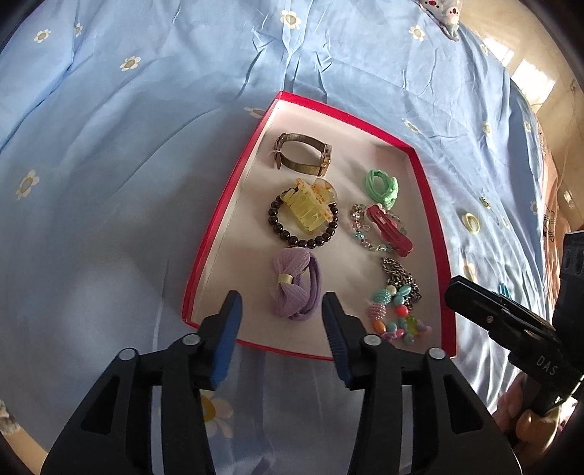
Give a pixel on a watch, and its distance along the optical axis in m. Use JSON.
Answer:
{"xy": [301, 155], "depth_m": 0.227}

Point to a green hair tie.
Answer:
(383, 186)

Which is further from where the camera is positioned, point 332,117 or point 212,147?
point 332,117

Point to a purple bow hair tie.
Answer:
(296,285)

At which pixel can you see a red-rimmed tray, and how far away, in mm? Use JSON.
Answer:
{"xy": [215, 227], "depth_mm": 140}

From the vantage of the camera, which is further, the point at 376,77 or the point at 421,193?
the point at 376,77

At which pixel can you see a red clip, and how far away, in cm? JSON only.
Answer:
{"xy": [389, 230], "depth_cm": 19.3}

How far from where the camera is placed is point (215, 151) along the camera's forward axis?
0.619ft

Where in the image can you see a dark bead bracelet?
[292, 238]

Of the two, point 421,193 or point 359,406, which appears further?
point 421,193

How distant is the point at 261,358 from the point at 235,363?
17 mm

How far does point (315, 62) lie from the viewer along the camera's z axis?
0.335 meters

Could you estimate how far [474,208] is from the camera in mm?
274

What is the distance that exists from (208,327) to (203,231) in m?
0.083

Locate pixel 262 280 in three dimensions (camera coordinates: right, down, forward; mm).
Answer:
(-13, 27, 153)

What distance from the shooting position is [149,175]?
0.509 ft

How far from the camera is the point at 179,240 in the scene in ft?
0.477

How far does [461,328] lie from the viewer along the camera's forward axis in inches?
6.42

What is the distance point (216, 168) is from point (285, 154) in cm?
7.7

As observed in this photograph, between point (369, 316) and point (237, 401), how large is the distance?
0.113m

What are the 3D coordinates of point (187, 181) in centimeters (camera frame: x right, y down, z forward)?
(-7.5, -4.8, 16.6)

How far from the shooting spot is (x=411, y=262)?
0.194 metres

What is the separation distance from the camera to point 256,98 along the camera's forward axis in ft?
0.952
